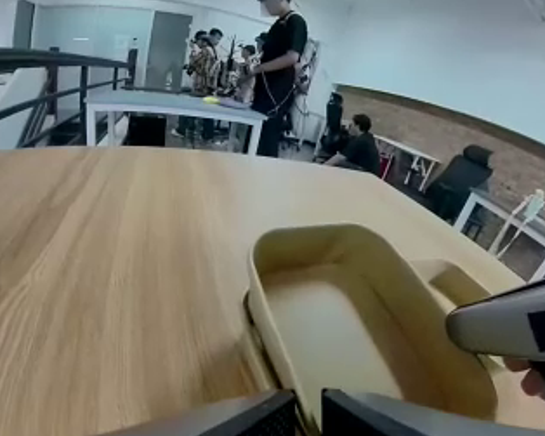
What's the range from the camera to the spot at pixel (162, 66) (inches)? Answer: I'd say 206.9 in.
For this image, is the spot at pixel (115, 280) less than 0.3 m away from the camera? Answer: yes
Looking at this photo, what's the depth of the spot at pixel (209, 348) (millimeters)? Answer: I'd estimate 180 mm.
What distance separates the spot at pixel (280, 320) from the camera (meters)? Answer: Approximately 0.146 m.
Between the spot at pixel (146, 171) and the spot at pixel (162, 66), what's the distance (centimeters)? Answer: About 613.5 cm.
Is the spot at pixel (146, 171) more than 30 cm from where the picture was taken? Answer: yes
